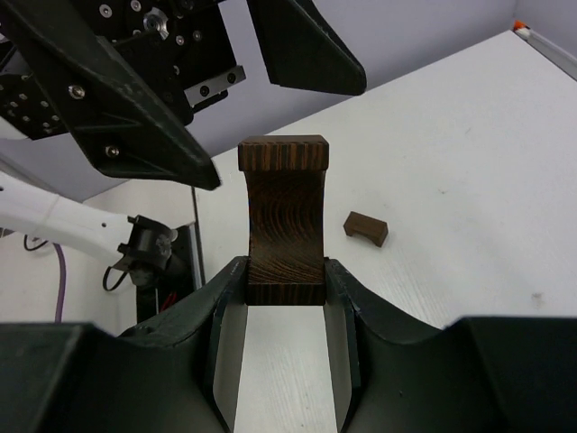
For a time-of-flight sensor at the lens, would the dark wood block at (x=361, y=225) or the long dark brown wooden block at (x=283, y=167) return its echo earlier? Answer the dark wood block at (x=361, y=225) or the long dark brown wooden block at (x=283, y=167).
The long dark brown wooden block

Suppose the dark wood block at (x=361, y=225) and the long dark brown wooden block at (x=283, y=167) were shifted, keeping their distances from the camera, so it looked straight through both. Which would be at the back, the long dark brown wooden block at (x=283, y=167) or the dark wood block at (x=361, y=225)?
The dark wood block

